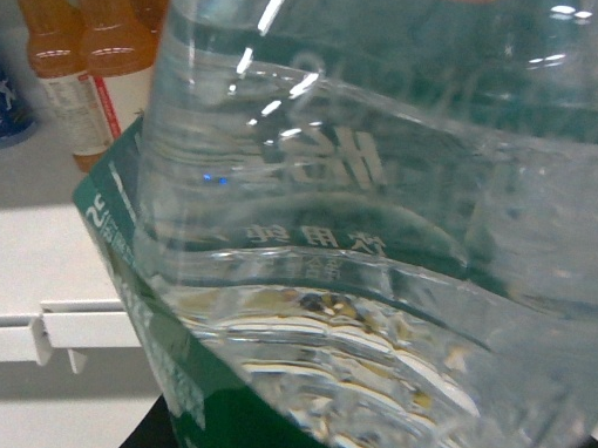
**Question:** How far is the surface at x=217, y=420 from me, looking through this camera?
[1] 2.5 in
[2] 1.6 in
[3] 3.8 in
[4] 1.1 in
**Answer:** [1]

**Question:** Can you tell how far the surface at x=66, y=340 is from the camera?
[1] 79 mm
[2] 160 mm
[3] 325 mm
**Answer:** [3]

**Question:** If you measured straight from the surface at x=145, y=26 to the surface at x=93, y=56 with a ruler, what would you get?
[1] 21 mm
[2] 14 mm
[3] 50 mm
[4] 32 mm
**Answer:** [3]

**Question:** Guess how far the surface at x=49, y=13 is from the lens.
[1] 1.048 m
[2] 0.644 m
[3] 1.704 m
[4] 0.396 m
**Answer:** [4]

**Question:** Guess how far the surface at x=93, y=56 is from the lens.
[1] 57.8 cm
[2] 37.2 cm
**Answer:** [2]

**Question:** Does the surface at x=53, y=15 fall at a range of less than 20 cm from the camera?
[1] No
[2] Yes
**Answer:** [1]

